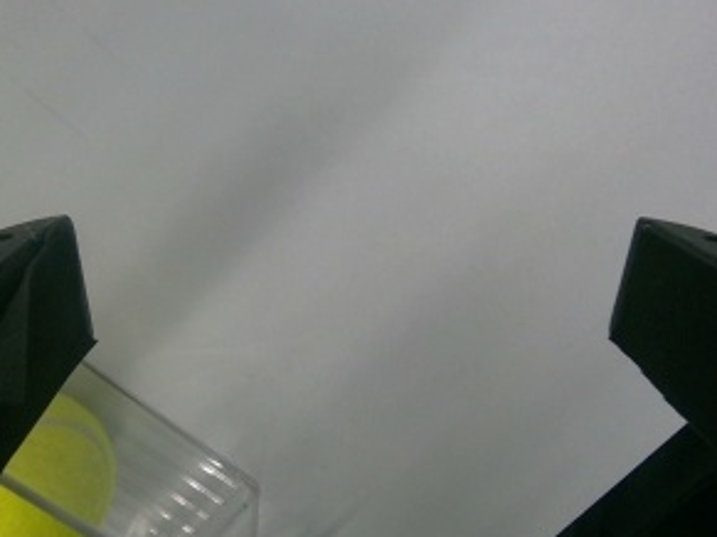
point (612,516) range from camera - 26.1 cm
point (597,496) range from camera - 25.6 cm
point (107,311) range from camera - 20.3 cm
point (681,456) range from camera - 25.5 cm
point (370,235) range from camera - 20.9 cm
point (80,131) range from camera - 18.5 cm
